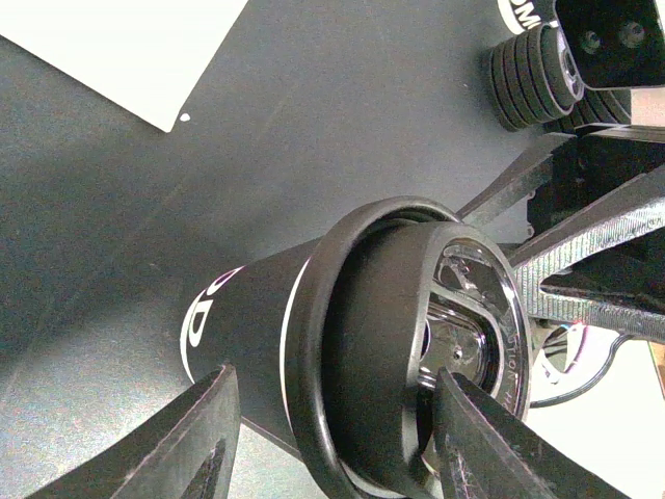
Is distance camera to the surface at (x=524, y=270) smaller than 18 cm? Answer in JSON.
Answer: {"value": true}
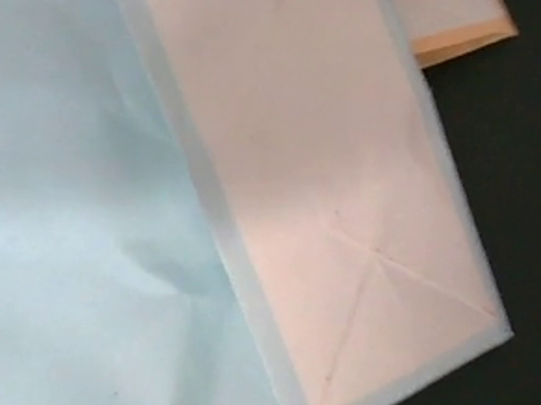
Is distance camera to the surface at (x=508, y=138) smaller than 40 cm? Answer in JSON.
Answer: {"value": true}
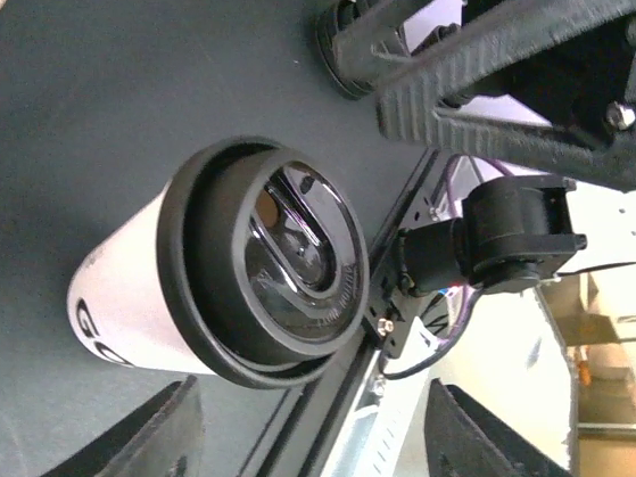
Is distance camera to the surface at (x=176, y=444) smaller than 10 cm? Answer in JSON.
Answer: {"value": true}
